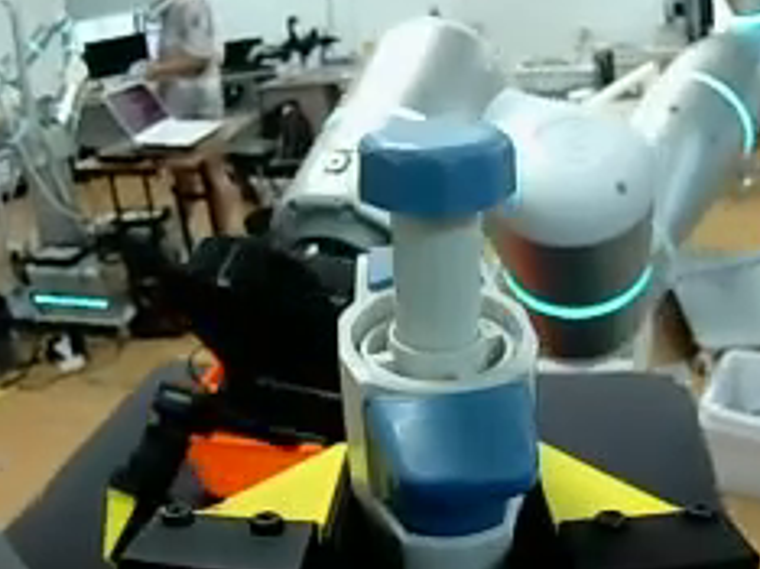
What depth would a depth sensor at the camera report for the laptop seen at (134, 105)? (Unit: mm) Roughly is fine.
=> 2645
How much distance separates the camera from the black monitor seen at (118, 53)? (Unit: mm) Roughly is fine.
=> 5498
